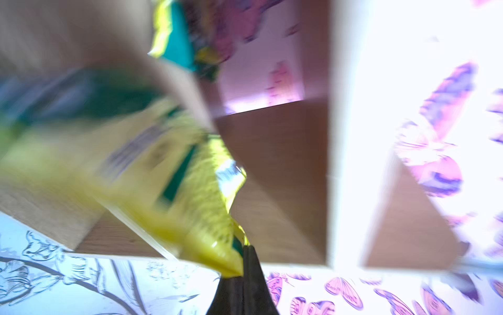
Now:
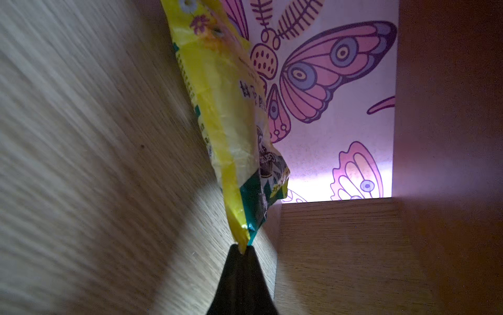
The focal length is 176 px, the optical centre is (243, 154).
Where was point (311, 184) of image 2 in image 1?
[250, 103]
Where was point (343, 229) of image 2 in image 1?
[265, 118]
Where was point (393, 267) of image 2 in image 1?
[287, 127]
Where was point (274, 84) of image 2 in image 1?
[219, 7]
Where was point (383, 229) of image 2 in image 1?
[288, 113]
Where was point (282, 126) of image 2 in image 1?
[226, 46]
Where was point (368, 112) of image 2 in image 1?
[284, 37]
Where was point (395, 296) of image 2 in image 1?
[284, 137]
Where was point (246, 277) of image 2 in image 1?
on the gripper
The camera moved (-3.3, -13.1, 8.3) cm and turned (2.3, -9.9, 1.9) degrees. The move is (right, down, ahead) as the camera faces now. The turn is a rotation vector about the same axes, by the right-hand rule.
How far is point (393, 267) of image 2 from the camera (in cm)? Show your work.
Match in image 1: (287, 127)
Lens distortion: small, but non-square pixels can throw off triangulation
Depth by eye ≈ 16.7 cm
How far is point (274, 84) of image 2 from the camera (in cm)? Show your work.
Match in image 1: (219, 7)
Lens distortion: small, but non-square pixels can throw off triangulation
Depth by eye ≈ 21.4 cm
